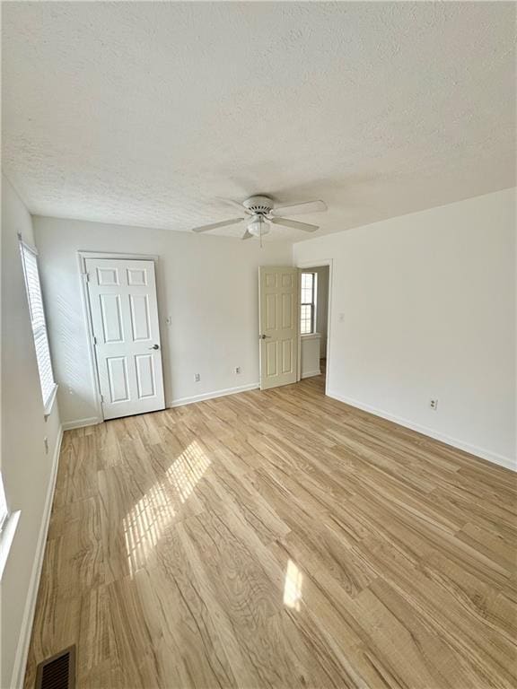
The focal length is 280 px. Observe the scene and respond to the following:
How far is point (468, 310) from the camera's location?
2.70m

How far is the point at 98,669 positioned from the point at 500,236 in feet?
12.7

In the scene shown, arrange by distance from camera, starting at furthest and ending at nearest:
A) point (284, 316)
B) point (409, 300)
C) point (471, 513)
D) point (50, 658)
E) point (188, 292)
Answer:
1. point (284, 316)
2. point (188, 292)
3. point (409, 300)
4. point (471, 513)
5. point (50, 658)

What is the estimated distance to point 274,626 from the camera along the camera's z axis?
1340 mm

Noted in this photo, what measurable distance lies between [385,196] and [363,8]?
6.17 feet

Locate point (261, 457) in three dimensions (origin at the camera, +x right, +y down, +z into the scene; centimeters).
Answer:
(3, 113, 276)

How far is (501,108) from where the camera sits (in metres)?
1.34

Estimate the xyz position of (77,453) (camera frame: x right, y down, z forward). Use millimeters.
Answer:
(-1896, 1144, 2900)

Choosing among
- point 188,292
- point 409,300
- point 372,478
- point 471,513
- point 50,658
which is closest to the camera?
point 50,658

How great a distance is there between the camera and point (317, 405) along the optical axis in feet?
13.3

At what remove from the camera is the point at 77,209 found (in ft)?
9.30

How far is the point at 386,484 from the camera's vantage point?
7.69ft

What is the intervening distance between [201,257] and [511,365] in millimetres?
3768

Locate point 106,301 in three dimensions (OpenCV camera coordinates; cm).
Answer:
(-191, -53, 346)

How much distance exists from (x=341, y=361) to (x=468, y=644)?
10.2 ft

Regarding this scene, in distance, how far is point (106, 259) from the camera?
3.40m

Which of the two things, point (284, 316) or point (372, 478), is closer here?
point (372, 478)

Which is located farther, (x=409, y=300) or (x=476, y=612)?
(x=409, y=300)

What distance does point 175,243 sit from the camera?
12.6 feet

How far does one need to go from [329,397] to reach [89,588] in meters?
3.53

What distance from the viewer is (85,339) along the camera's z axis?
341 centimetres

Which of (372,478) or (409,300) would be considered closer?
(372,478)

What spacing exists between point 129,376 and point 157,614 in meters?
2.78
